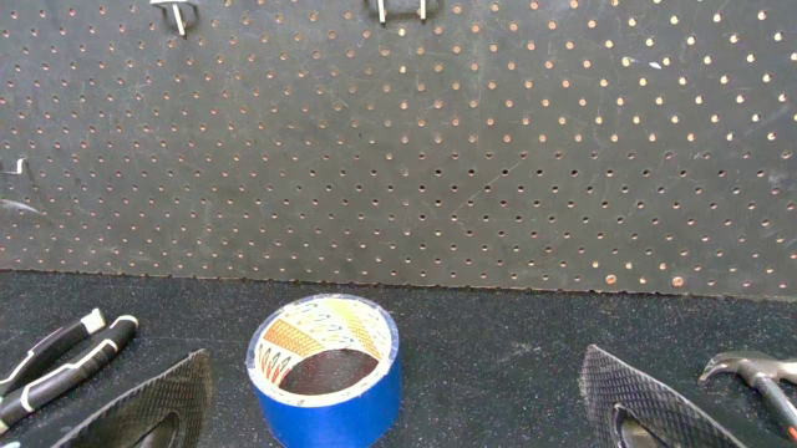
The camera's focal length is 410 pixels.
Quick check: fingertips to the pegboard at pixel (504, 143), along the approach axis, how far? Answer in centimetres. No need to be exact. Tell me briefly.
Approximately 23 centimeters.
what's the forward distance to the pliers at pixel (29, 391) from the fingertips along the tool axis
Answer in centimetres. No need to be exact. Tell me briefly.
11 centimeters forward.
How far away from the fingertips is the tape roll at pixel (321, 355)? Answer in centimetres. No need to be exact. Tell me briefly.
Approximately 22 centimeters.
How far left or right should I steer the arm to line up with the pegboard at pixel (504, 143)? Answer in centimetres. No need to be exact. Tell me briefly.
It comes to 8 centimeters right.
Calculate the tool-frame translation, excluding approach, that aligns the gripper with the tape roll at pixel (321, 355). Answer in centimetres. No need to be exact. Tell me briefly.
It's 6 centimeters left and 15 centimeters down.
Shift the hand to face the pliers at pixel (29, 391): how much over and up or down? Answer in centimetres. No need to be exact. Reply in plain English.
25 centimeters left and 15 centimeters down to line up with the pliers at pixel (29, 391).
